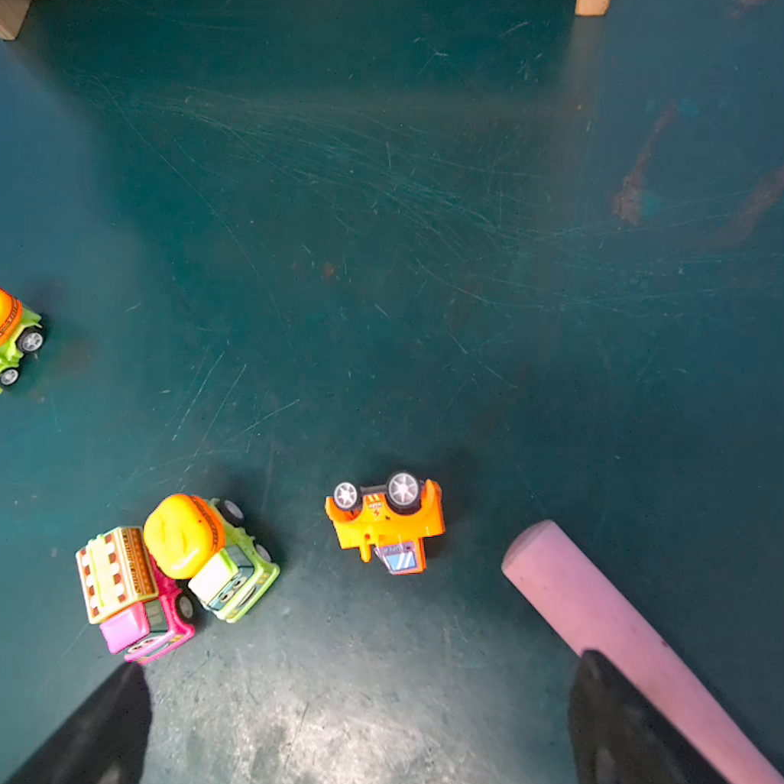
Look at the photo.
Compared to the pink truck at pixel (x=140, y=608), is the orange car at pixel (x=385, y=519) more to the left or to the right in this photo? -> Right
As seen from the wrist camera, should the pink handle at pixel (x=558, y=579) be pushed left or right so that it lines up with the gripper? -> Left
